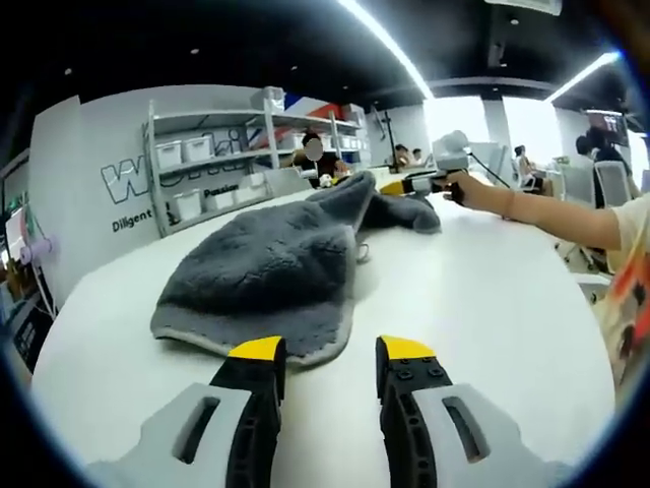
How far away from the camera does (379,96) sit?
4231mm

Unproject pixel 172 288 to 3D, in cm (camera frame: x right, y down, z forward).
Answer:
(-14.8, 4.2, 16.1)

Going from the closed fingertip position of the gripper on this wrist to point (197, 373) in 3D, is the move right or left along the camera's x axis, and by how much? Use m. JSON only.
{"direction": "left", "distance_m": 0.086}

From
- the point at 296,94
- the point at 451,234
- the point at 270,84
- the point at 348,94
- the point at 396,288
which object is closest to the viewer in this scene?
the point at 396,288

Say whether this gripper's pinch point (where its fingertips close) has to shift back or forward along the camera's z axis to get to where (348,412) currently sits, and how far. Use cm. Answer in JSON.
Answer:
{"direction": "back", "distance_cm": 4.5}

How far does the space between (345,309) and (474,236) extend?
0.220 m

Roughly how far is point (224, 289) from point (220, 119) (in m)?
2.729

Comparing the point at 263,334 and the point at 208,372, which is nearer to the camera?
the point at 208,372

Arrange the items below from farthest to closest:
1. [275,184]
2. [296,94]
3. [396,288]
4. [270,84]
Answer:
[296,94], [270,84], [275,184], [396,288]

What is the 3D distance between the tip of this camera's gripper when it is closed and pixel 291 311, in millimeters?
44

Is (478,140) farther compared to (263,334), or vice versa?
(478,140)

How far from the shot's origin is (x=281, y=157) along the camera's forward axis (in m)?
3.211

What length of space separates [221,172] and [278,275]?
2934mm

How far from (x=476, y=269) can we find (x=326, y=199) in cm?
22.3

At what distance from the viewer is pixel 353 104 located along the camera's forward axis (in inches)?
180.92

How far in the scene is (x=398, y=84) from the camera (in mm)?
3734

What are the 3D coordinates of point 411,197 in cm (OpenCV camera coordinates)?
(16.1, -8.8, 38.9)

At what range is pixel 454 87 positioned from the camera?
11.705ft

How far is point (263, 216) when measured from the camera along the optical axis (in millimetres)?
235

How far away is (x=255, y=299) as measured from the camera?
160 mm

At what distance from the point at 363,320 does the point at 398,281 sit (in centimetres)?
6.1

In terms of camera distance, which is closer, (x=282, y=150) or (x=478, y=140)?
(x=282, y=150)

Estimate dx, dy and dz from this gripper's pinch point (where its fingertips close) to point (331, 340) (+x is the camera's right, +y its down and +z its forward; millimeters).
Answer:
(4, 11, 4)

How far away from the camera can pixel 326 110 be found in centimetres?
422.1

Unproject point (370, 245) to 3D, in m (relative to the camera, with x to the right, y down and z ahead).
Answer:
(0.056, 0.003, 0.287)

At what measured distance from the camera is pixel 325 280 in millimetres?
166

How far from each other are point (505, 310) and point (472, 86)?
19.683 feet
